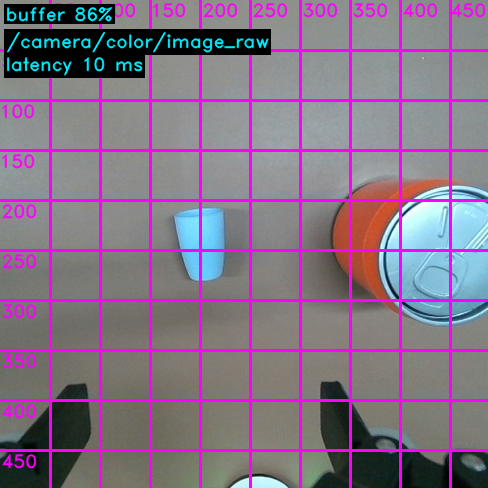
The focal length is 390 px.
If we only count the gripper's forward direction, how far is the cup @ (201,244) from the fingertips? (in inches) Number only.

17.4

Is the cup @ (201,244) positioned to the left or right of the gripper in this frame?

left

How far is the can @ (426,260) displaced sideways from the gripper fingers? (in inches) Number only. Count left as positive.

-9.4

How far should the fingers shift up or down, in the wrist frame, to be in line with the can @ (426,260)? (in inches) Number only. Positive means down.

-0.3

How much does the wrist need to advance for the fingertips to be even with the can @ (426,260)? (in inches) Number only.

11.3

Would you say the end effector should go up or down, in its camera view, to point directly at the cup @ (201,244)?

up

